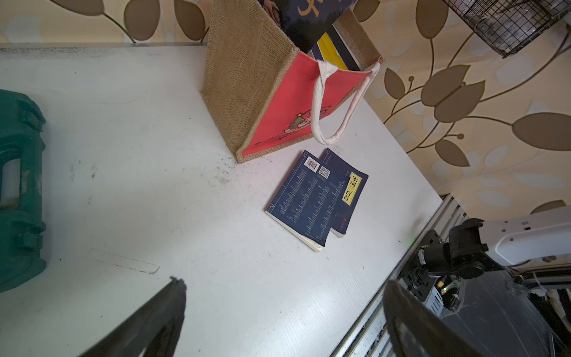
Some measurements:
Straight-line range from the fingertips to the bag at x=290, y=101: 28.2 centimeters.
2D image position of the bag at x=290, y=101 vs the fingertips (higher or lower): Higher.
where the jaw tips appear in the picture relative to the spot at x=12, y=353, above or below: Above.
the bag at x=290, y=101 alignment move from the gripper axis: Right: 1.0 centimeters; up: 4.5 centimeters.
